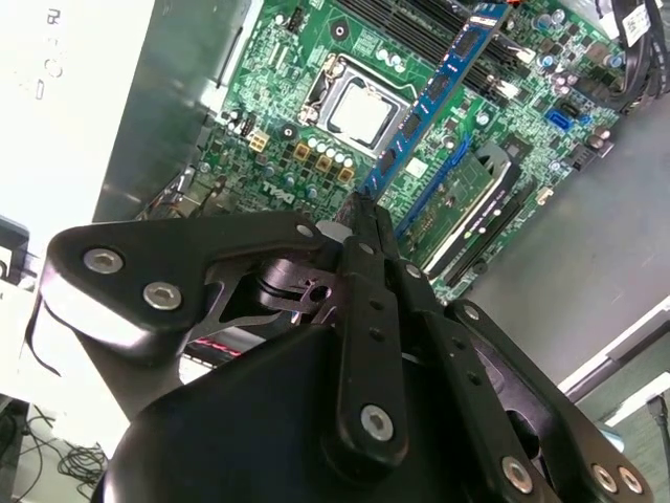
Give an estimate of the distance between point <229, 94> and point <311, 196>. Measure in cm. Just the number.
9.2
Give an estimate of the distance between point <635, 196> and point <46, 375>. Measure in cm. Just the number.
29.5
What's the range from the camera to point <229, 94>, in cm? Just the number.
28.8
